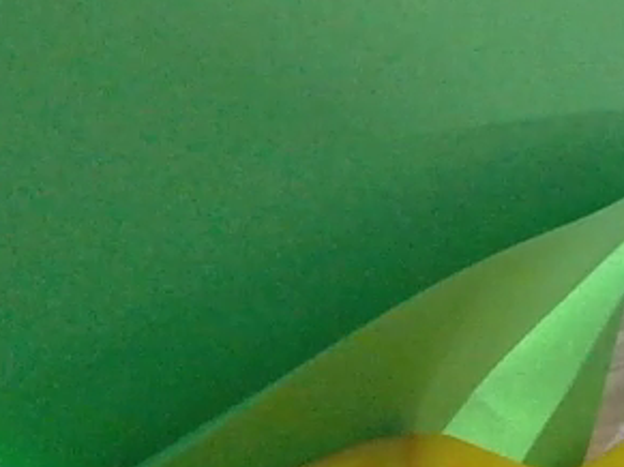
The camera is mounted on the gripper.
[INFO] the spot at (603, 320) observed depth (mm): 106
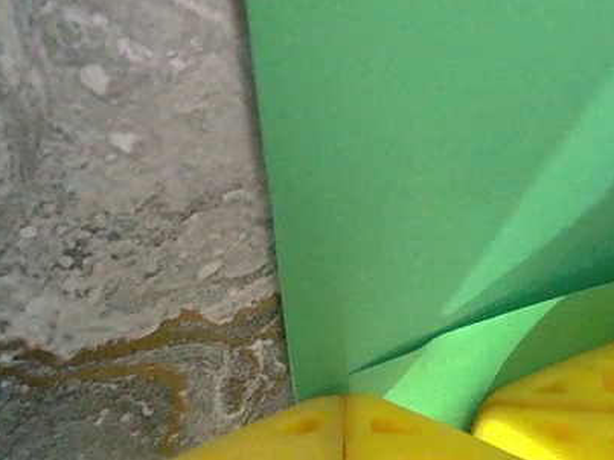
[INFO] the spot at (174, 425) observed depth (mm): 80
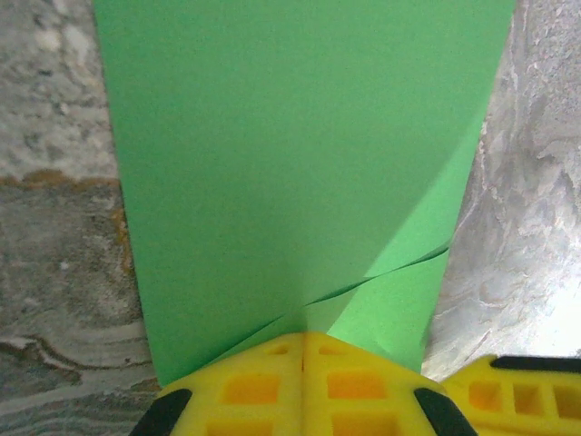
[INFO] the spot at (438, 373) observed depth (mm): 168
